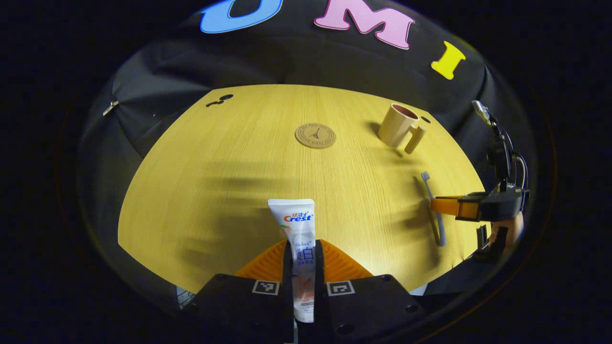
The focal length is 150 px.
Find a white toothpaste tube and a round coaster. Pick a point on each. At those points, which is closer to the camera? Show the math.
White toothpaste tube: at (292, 210), depth: about 11.9 cm
Round coaster: at (315, 135), depth: about 32.5 cm
Compare the depths: 11.9 < 32.5
Answer: white toothpaste tube
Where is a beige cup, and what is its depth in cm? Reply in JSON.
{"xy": [400, 122], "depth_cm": 27.3}
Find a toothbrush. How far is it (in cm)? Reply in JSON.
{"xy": [423, 175], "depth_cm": 26.6}
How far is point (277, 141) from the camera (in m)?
0.306
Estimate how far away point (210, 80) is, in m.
0.396
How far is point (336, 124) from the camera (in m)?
0.366
